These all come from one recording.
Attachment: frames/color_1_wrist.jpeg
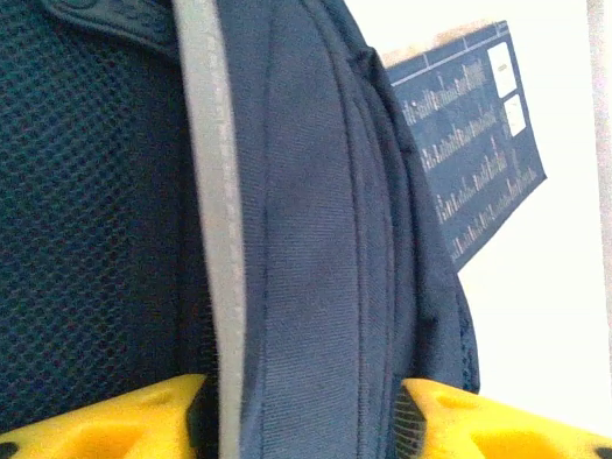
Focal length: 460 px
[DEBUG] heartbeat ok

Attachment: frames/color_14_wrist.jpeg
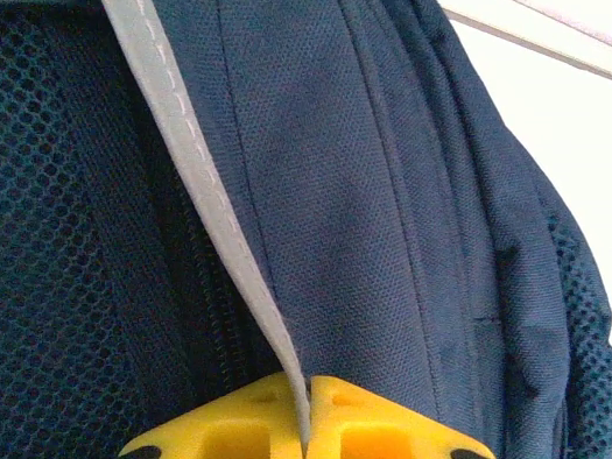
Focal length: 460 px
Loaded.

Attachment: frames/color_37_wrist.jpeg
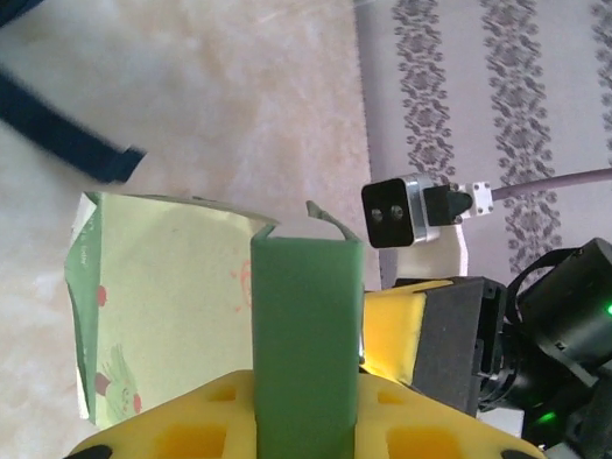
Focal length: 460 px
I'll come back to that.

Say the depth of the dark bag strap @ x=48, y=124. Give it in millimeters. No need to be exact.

255

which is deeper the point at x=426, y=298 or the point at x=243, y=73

point at x=243, y=73

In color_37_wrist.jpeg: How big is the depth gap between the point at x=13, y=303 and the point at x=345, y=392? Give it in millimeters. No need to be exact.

173

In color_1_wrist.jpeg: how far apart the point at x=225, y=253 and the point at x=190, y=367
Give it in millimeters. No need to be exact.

35

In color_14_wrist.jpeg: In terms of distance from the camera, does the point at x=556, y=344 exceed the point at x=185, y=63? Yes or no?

yes

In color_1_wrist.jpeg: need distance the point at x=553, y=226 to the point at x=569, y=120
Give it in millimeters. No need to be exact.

111

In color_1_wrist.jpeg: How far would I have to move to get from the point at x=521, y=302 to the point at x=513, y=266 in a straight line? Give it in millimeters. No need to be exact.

34

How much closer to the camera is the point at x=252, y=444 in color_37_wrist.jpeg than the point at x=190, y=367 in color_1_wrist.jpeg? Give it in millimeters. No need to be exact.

34

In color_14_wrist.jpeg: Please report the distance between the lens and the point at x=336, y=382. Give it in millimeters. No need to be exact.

85

